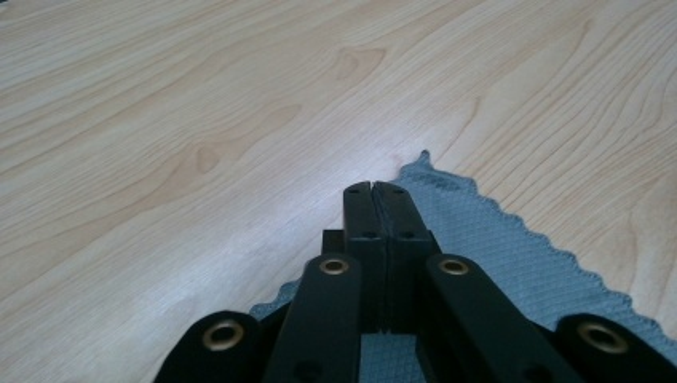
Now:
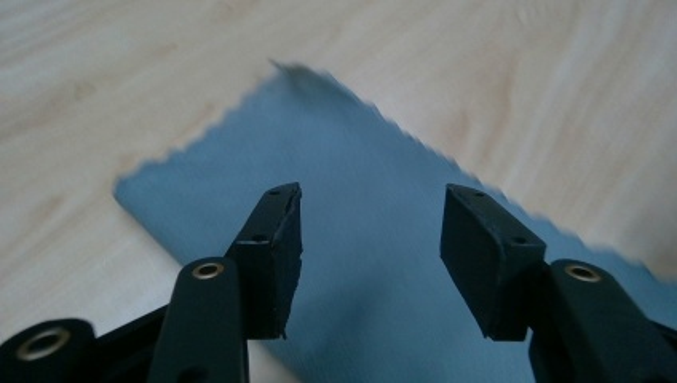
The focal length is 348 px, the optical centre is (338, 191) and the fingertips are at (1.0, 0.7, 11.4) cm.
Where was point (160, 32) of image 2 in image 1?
[281, 87]
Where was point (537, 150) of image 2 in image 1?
out of view
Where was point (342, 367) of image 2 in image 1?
out of view
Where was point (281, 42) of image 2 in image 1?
[415, 112]
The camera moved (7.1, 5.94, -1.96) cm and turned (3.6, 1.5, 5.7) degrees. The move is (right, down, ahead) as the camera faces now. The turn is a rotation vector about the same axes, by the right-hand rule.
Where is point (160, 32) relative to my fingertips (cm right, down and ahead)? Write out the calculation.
Match in image 1: (281, 87)
Lens distortion: small
Corrected for the turn = (281, 87) rotated by (-3.6, -1.5, -5.7) degrees = (264, 116)
Disparity in x = 264 - 160 = 104 px
Pixels from centre = 264 - 338 = -74 px
Depth = (focal length * move right - pixels from centre * move ahead) / disparity = (348 * 7.1 - (-74) * (-1.96)) / 104 = (2470.8 - 145.04) / 104 = 2325.76 / 104 = 22.4 cm
Right of the camera ~ -11.7 cm
Down from the camera ~ -10.3 cm
From the fingertips = (right, down, depth) - fingertips = (-11.7, -10.3, 22.4) - (1.0, 0.7, 11.4) = (-12.7, -11.0, 11.0) cm
Between the fingers? no
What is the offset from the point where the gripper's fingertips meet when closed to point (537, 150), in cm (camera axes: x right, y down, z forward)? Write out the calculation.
Match in image 1: out of view, so can't triangulate
Estimated depth ~ 18.0 cm
Right of the camera = (x - centre x) * depth / focal length = (537 - 338) * 18.0 / 348 = 10.3 cm
Down from the camera = (y - centre y) * depth / focal length = (150 - 191) * 18.0 / 348 = -2.1 cm
From the fingertips = (right, down, depth) - fingertips = (10.3, -2.1, 18.0) - (1.0, 0.7, 11.4) = (9.3, -2.8, 6.6) cm
Between the fingers? no
